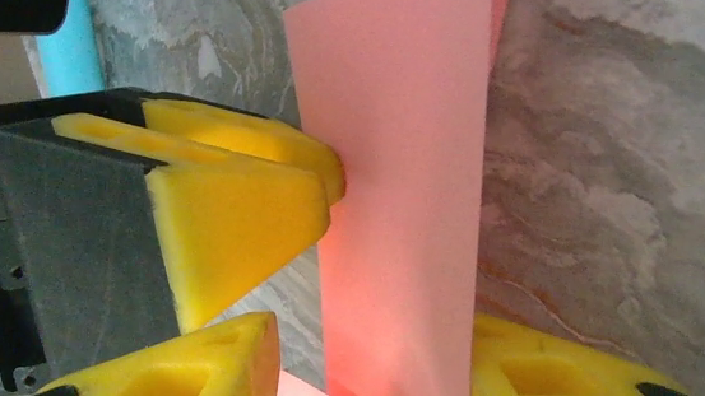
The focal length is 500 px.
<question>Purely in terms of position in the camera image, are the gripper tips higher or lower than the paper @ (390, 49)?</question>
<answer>In the camera image, the gripper tips appear lower than the paper @ (390, 49).</answer>
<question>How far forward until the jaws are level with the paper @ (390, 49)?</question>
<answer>About 48 millimetres along the axis.</answer>
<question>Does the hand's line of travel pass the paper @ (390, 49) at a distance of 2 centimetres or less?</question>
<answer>nope</answer>
